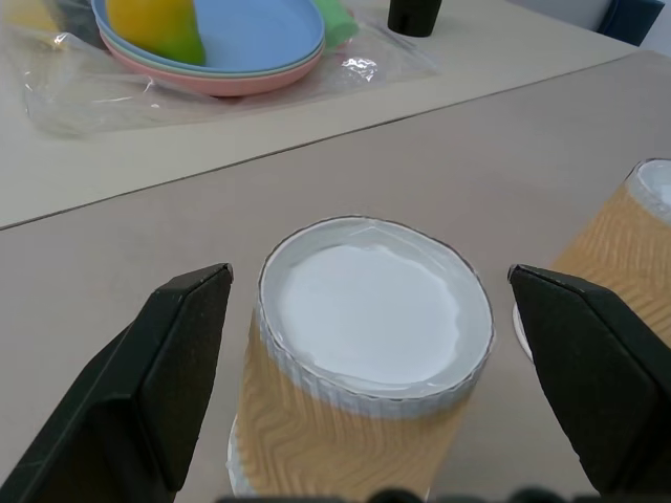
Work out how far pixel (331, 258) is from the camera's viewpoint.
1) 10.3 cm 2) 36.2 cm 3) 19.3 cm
1)
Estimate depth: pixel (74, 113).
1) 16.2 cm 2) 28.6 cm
2)
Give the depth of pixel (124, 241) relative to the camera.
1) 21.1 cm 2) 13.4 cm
1)
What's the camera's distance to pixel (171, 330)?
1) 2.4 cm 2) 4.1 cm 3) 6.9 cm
3)
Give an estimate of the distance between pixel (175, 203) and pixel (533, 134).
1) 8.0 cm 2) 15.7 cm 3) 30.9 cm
3)
